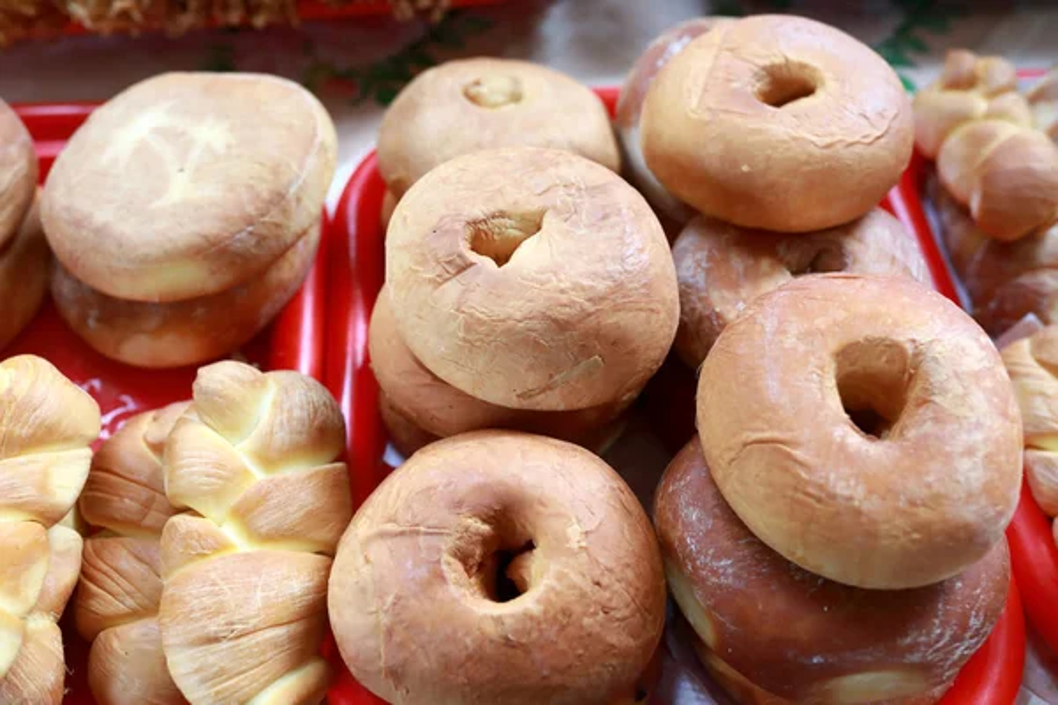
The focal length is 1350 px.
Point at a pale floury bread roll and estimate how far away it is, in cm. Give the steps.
Pixel: (187, 184)
Edge pixels: (50, 240), (332, 124)
Apparent size = sqrt((332 - 50)^2 + (240 - 124)^2) = 305 px
True size ≈ 13.2 cm
Distance from the camera = focal length * true size / apparent size = 1350 * 13.2 / 305 = 58.4 cm
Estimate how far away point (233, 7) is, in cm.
72.5
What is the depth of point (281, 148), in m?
0.593
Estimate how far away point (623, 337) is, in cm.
49.9
